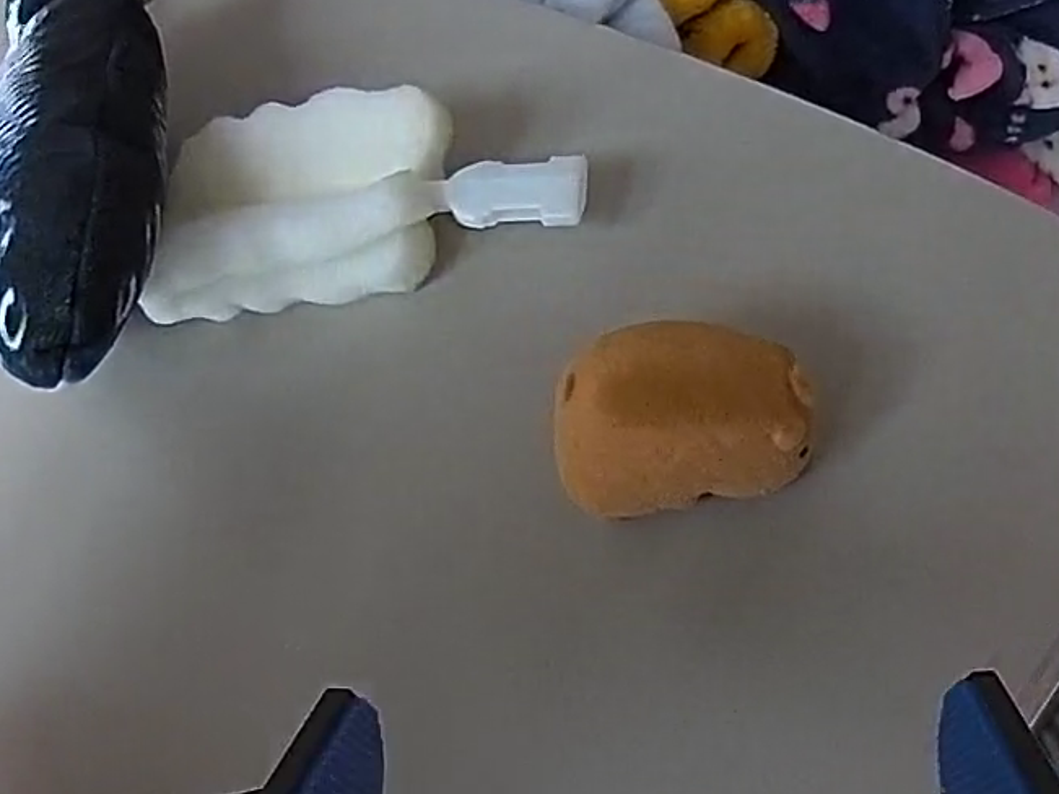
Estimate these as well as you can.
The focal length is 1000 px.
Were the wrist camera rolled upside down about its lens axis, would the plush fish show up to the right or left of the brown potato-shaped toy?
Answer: right
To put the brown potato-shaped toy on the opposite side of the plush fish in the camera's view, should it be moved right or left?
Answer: left
